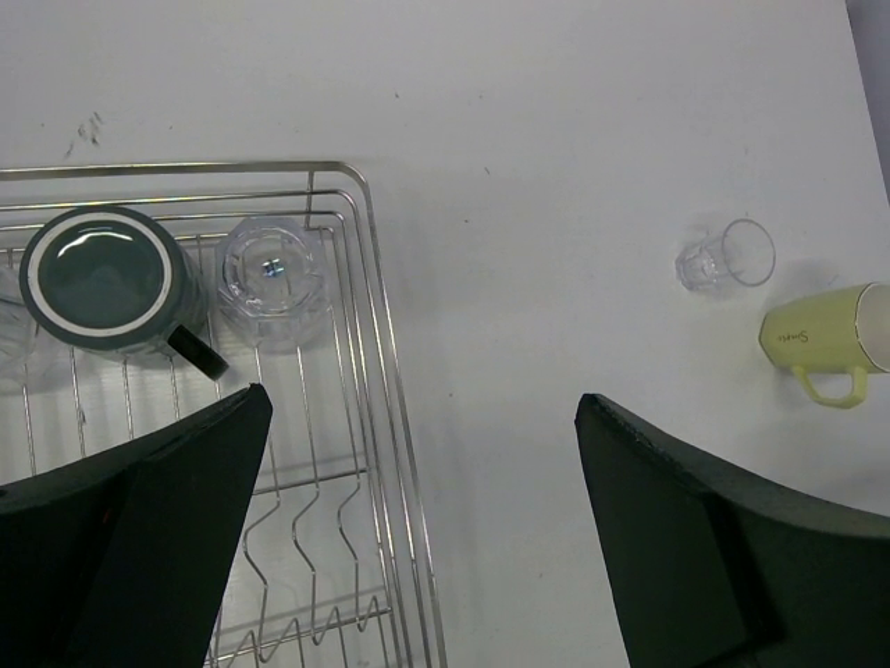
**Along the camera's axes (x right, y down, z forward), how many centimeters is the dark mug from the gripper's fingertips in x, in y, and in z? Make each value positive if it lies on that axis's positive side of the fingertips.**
(-18.0, -4.7, 15.1)

